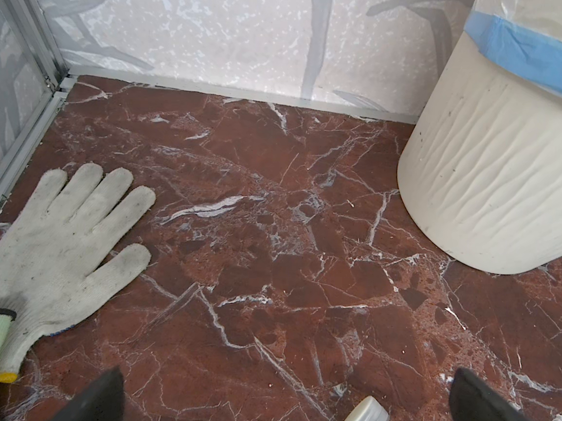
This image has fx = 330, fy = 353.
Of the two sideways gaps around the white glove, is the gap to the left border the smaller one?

yes

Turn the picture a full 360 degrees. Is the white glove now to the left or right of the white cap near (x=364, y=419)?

left

